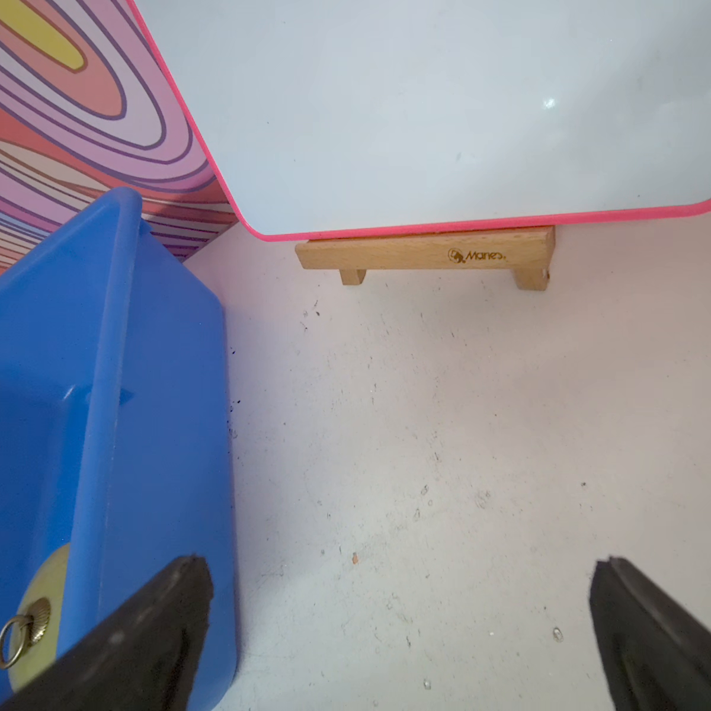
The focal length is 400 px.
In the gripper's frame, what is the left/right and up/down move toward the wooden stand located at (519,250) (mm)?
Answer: Move the gripper 64 mm to the right and 34 mm up.
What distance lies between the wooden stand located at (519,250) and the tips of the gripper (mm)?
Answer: The gap is 189 mm.
